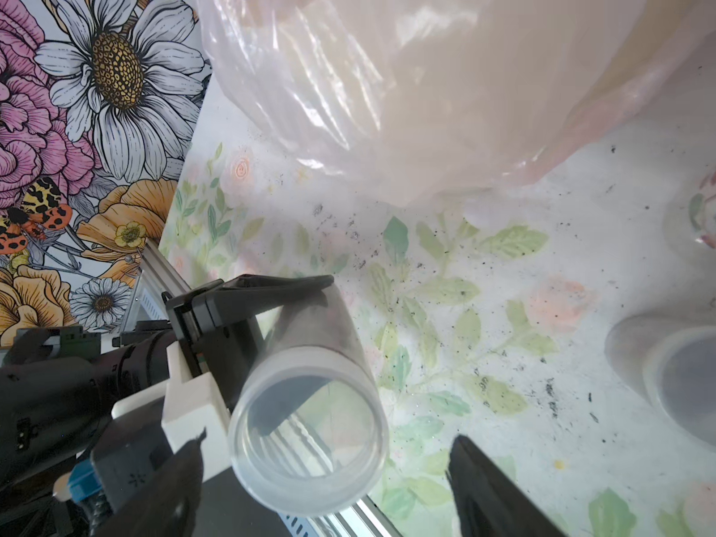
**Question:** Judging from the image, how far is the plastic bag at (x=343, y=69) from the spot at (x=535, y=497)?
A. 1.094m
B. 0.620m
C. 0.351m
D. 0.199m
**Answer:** C

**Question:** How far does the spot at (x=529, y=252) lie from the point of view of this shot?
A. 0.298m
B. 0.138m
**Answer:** A

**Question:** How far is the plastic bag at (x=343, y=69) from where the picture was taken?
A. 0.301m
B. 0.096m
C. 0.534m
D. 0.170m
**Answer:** B

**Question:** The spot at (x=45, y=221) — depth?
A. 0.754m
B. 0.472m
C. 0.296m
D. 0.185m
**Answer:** B

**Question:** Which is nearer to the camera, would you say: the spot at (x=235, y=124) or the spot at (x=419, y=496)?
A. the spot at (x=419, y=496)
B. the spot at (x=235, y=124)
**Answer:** A

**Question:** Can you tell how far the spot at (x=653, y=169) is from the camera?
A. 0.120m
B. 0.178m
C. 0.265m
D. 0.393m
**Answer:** C

